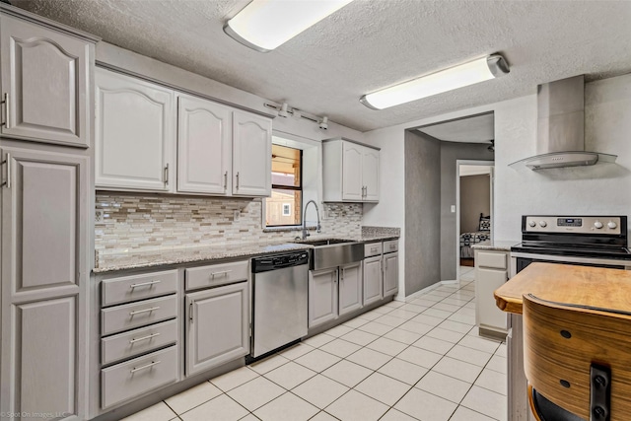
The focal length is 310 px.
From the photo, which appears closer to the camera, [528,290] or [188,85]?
[528,290]

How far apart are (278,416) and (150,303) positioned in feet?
3.46

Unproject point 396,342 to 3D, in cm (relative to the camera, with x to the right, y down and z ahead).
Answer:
(77, 125, 289)

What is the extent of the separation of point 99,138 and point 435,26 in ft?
7.67

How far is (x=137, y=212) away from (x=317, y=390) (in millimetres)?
1899

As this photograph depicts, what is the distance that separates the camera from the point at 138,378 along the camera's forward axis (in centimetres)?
186

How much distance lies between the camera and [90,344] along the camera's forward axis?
1703 millimetres

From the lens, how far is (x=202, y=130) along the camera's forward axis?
8.17 ft

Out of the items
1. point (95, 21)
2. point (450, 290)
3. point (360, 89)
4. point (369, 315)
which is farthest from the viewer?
point (450, 290)

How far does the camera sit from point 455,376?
231 cm

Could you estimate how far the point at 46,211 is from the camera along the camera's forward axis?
159 cm

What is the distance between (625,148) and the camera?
9.37 ft

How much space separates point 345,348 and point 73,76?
2.78 m

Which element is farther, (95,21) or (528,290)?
(95,21)

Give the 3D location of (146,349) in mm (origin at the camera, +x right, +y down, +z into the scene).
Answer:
(-1053, 866, 1909)

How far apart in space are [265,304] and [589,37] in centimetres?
315

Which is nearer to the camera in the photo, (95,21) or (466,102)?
(95,21)

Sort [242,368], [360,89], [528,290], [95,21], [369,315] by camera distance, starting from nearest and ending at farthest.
[528,290] → [95,21] → [242,368] → [360,89] → [369,315]

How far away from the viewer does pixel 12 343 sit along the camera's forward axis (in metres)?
1.48

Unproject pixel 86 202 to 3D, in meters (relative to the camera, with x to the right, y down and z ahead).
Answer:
(-1.28, -0.04, 1.71)

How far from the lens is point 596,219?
2.82 m

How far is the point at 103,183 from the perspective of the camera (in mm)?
1997

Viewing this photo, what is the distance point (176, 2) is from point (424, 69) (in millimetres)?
1978
